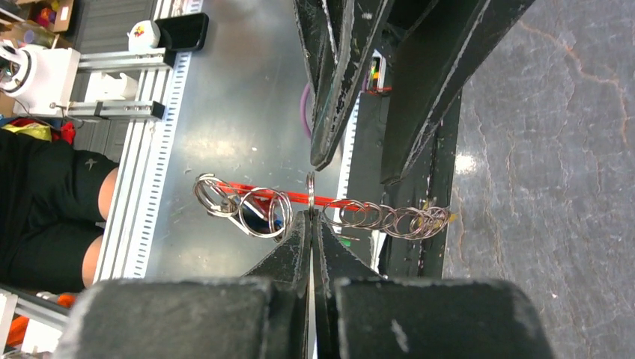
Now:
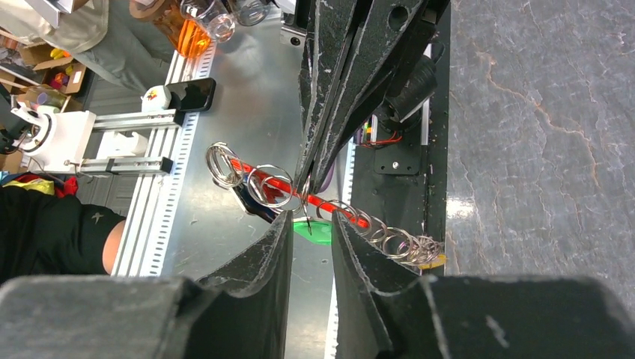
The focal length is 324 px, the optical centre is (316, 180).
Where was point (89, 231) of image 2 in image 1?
[83, 177]
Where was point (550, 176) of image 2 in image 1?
[572, 130]
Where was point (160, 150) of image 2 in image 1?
[151, 94]
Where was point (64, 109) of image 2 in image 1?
[54, 49]
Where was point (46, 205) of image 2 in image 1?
[37, 150]
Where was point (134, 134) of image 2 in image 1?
[122, 76]
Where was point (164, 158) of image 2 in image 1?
[155, 103]
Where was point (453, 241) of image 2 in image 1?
[459, 198]
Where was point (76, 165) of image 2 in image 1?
[62, 108]
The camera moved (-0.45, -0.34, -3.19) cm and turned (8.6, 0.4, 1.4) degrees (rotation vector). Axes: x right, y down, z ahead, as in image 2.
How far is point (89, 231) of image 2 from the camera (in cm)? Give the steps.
Same point in image 1: (83, 177)
Lens distortion: small
With the camera's turn undone = (83, 177) rotated by (-8.6, -0.4, -1.4) degrees = (77, 232)
Parallax in x = 77 - 89 = -12 px
Pixels from centre = 77 - 316 = -239 px
Depth = (focal length * move right - pixels from centre * move ahead) / parallax = (324 * (-0.45) - (-239) * (-3.19)) / (-12) = (-145.8 - 762.41) / (-12) = -908.21 / (-12) = 75.7 cm
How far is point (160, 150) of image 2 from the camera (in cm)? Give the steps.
Same point in image 1: (151, 94)
Lens distortion: small
With the camera's turn undone = (151, 94) rotated by (-8.6, -0.4, -1.4) degrees = (151, 148)
Parallax in x = 151 - 160 = -9 px, too small to triangulate
Depth by eye ≈ 69.5 cm
